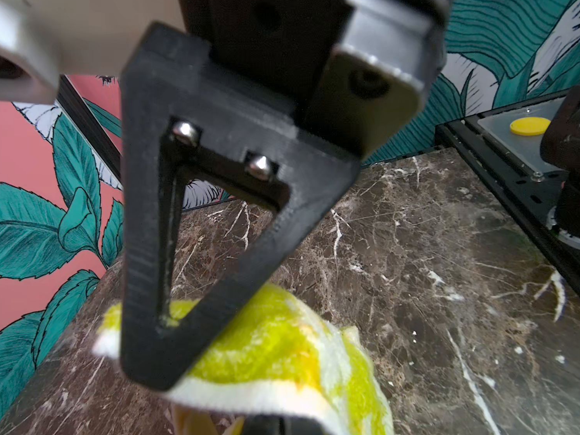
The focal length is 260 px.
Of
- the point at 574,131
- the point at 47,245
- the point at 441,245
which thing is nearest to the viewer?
the point at 574,131

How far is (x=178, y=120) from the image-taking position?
6.2 cm

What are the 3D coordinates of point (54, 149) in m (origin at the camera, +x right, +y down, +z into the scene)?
(-0.488, -0.132, 0.522)

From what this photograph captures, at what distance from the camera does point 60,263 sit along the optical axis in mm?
499

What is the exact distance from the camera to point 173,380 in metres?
0.068

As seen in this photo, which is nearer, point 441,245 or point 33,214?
point 441,245

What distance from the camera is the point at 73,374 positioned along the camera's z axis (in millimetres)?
374

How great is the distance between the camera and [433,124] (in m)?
0.543

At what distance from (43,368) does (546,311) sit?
665mm

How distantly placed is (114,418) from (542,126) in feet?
2.390

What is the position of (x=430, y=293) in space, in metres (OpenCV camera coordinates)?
(0.158, 0.080, 0.302)

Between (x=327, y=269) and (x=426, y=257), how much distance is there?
127 millimetres

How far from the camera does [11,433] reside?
1.106 feet

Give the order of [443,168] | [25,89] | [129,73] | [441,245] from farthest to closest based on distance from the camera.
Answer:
1. [443,168]
2. [441,245]
3. [25,89]
4. [129,73]

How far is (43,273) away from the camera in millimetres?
469

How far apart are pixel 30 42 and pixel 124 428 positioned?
374 mm

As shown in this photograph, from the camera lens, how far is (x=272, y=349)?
7.6 centimetres

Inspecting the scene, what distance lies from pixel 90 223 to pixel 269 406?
0.670 meters

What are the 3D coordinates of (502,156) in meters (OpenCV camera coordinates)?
(0.337, -0.091, 0.425)

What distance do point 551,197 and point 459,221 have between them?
10.2 cm

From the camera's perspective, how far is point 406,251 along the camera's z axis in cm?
35.2

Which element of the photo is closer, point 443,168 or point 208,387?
point 208,387
